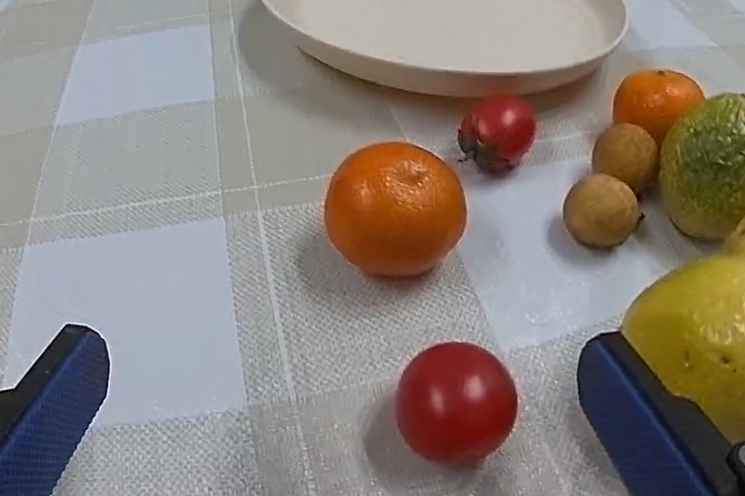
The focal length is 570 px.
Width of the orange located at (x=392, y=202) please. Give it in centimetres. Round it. Something like 5 centimetres.
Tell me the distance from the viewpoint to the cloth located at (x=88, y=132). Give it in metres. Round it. 0.27 metres, roughly.
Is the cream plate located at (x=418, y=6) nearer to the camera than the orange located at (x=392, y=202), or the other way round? The orange, I think.
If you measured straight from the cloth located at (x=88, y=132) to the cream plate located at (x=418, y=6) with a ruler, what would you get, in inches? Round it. Just about 9 inches.
